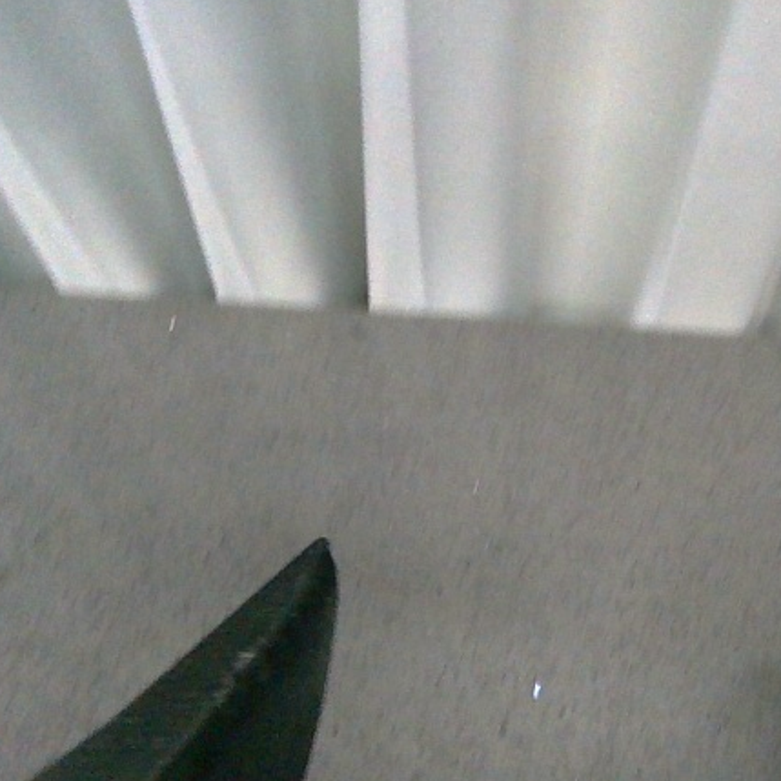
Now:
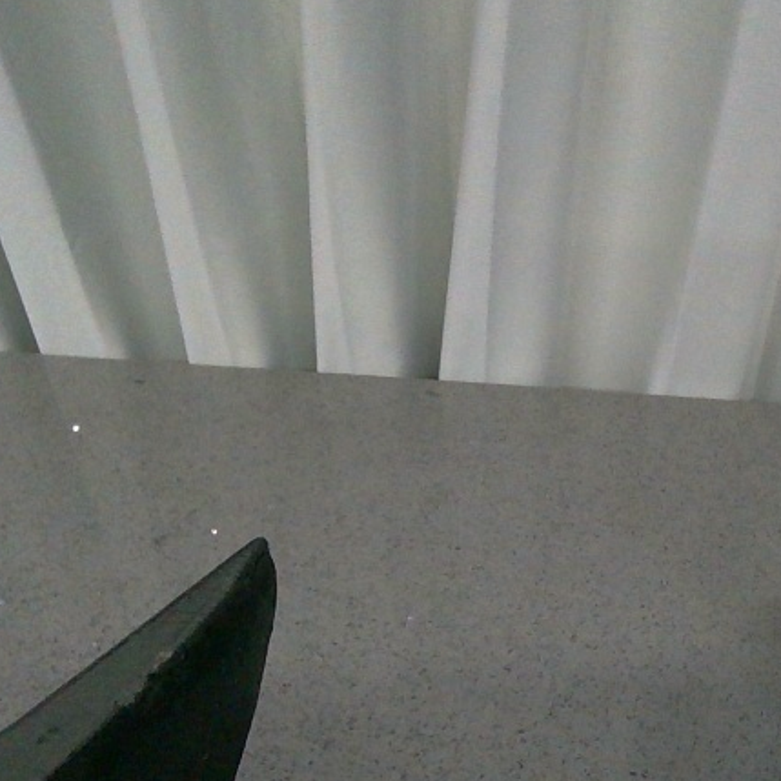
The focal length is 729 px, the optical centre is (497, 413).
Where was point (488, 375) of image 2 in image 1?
[431, 301]
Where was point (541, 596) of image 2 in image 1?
[475, 663]
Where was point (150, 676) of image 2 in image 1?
on the gripper
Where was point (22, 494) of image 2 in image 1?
out of view
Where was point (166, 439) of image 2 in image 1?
[21, 415]
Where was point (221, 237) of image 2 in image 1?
[48, 136]
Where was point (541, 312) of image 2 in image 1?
[491, 225]
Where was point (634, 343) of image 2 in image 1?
[616, 259]
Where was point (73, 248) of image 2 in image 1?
out of view
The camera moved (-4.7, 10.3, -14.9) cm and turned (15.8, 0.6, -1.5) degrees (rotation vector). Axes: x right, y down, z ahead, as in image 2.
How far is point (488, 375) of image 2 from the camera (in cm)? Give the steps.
Same point in image 1: (431, 301)
Lens distortion: small
Without the rotation = (431, 301) rotated by (-15.8, -0.6, 1.5) degrees = (424, 502)
Shift in y = 502 − 375 = 127 px
Pixels from centre = 502 − 413 = 89 px
Depth = (focal length × move down − pixels from centre × move ahead) ÷ shift = (729 × 10.3 − 89 × (-14.9)) ÷ 127 = (7508.7 − (-1326.1)) ÷ 127 = 8834.8 ÷ 127 = 69.6 cm
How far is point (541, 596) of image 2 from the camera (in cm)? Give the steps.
Same point in image 1: (475, 663)
Lens distortion: small
Without the rotation = (475, 663) rotated by (-15.8, -0.6, 1.5) degrees = (453, 918)
Shift in y = 918 − 596 = 322 px
Pixels from centre = 918 − 413 = 505 px
Depth = (focal length × move down − pixels from centre × move ahead) ÷ shift = (729 × 10.3 − 505 × (-14.9)) ÷ 322 = (7508.7 − (-7524.5)) ÷ 322 = 15033.2 ÷ 322 = 46.7 cm
